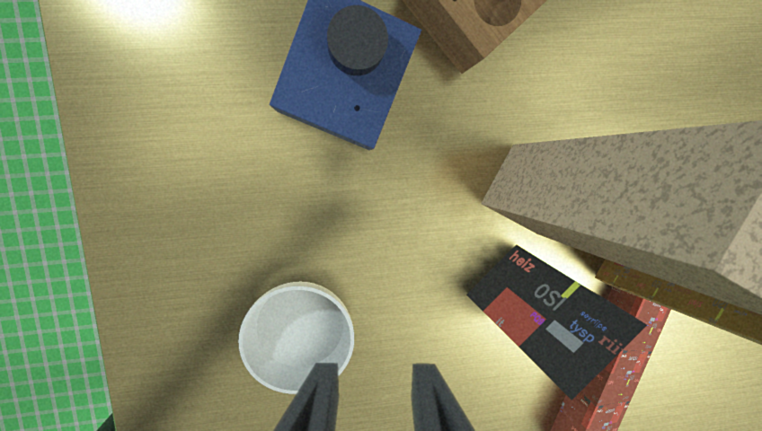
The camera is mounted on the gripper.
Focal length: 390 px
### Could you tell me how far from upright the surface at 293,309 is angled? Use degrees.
90

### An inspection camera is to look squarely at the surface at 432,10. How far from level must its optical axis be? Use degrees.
0

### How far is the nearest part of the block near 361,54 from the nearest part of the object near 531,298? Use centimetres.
14.4

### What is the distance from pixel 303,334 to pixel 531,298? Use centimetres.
17.9

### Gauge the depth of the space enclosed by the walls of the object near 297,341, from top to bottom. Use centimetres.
2.6

